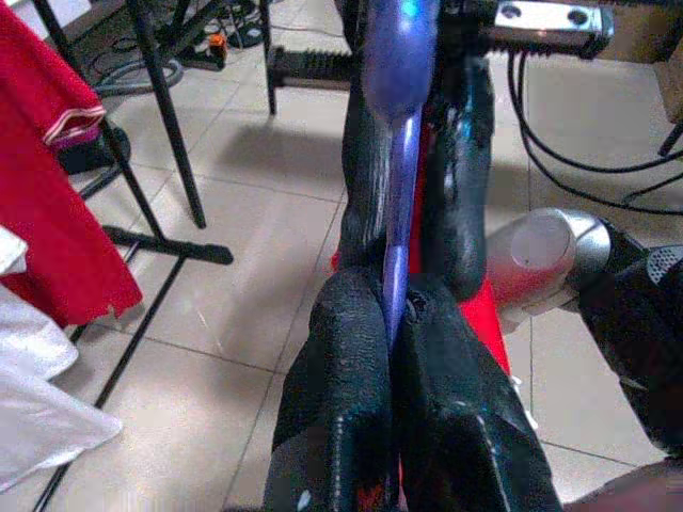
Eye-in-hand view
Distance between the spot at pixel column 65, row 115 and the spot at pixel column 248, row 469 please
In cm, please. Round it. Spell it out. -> sixty-nine centimetres
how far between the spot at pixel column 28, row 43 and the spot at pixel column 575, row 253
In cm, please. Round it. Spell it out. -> sixty-eight centimetres
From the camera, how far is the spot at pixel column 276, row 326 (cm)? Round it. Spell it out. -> one hundred two centimetres
